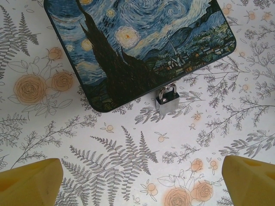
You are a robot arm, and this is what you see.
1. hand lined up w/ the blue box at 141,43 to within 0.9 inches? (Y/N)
N
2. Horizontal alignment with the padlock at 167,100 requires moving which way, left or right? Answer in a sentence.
With respect to the fingers, the padlock at 167,100 is located on the right.
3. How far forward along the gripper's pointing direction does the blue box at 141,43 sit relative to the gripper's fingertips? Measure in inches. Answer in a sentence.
Depth-wise, along the approach, the blue box at 141,43 lies in front of the fingers by 4.2 inches.
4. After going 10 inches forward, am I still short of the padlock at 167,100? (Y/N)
N
